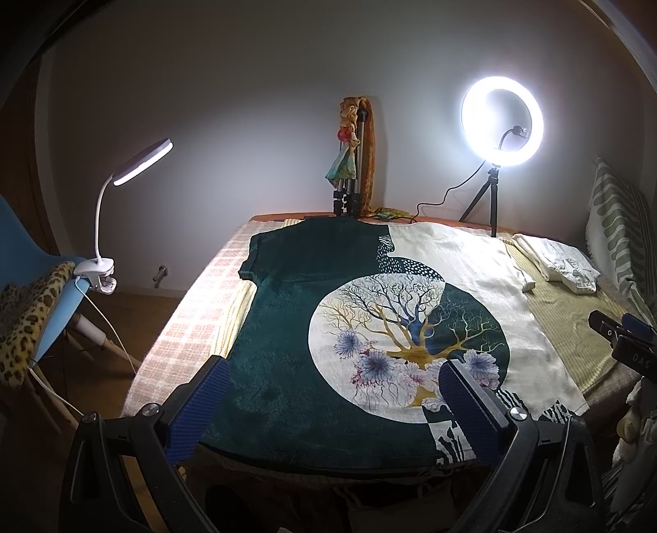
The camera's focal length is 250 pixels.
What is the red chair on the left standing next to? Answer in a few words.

The chair is blue, beside the bed.

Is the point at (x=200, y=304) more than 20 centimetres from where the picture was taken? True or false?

true

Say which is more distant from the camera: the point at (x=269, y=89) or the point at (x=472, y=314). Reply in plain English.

The point at (x=269, y=89) is further.

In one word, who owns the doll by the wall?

Unknown

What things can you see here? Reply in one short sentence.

I can see a printed shirt on a bed, two lit lamps, a doll, a blue chair, a striped pillow and black gripper parts.

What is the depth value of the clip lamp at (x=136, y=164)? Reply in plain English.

Somewhere near 21.0 centimetres.

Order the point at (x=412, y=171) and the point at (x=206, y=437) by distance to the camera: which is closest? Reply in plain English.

Closer: the point at (x=206, y=437)

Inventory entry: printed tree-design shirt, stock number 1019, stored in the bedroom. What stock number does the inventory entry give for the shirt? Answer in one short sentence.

The shirt's stock number is 1019.

